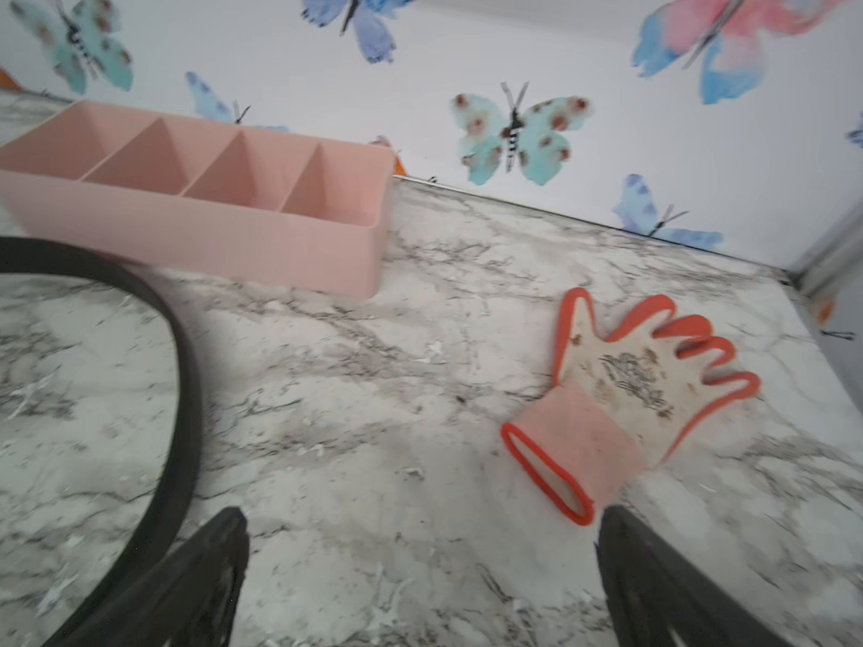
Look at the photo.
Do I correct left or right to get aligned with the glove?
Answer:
Right.
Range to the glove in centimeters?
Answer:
25.6 cm.
